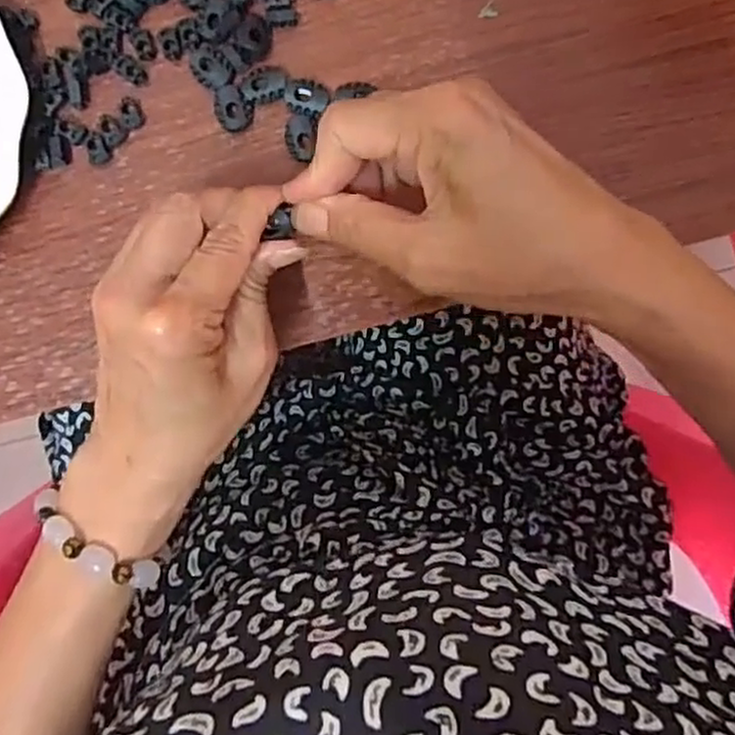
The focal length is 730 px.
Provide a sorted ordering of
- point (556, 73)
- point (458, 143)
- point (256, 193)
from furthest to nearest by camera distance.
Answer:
point (556, 73)
point (256, 193)
point (458, 143)

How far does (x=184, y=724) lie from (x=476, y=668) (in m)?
0.089

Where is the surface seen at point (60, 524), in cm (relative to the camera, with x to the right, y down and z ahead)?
(-12.3, 6.0, 29.7)

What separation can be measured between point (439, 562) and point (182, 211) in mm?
161

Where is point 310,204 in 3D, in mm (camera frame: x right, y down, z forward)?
(-22, -64, 274)

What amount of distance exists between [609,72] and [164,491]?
27.8 cm

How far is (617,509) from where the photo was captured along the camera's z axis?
49.7cm

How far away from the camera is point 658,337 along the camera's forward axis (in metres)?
0.263

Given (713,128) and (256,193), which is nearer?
(256,193)

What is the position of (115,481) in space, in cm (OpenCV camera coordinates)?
(-10.0, 4.2, 29.3)

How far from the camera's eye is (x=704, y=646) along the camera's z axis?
0.945 ft

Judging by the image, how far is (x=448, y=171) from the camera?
0.775ft

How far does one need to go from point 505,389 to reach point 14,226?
297 mm

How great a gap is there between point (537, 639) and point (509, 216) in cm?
13.2

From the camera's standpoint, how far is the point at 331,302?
36.1 centimetres

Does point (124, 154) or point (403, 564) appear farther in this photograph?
point (124, 154)

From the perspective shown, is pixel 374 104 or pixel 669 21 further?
pixel 669 21

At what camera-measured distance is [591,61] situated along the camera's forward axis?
341 mm

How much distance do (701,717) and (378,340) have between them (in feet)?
1.034

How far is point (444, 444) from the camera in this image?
464 mm

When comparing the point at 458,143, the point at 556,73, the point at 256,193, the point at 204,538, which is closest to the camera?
the point at 458,143

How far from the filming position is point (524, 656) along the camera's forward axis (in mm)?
239

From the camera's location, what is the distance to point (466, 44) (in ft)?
1.125
